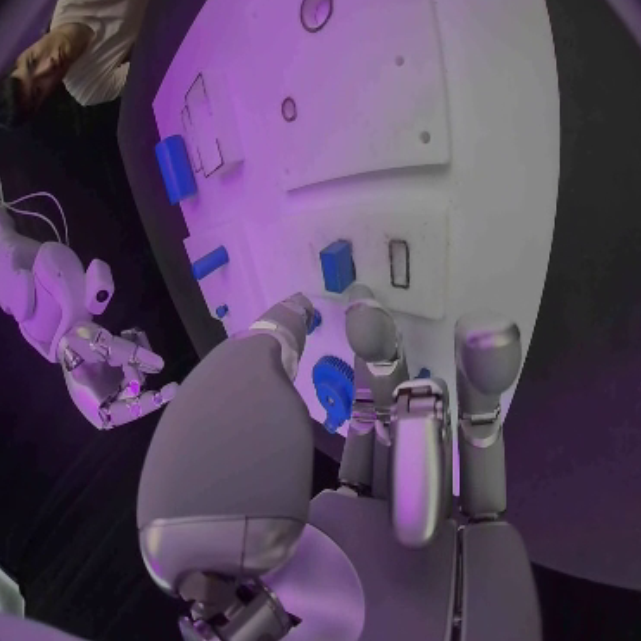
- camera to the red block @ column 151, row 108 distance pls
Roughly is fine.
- Can't see any red block.
